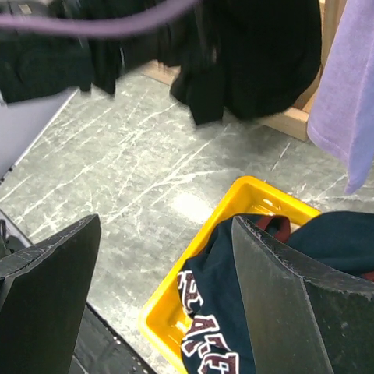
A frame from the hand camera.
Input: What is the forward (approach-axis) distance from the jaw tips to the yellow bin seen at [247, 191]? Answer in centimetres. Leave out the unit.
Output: 18.5
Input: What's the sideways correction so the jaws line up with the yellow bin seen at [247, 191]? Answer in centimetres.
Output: 10.4 to the right
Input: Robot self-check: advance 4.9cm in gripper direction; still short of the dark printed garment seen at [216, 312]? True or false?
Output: False
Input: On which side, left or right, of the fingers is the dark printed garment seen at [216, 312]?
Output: right
